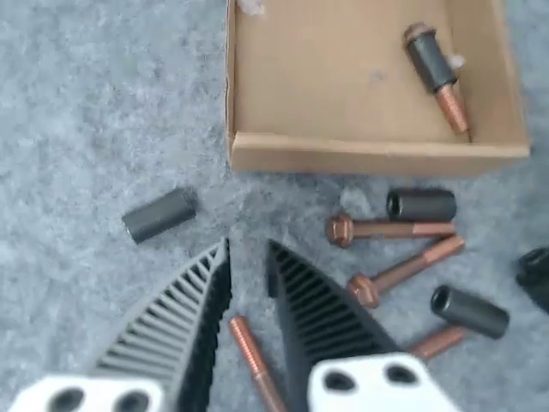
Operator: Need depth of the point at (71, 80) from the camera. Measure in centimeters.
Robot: ~17.9 centimetres.
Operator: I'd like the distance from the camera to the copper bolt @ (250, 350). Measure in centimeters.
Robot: ~16.8 centimetres.
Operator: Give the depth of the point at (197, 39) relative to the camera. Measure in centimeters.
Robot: ~19.0 centimetres.
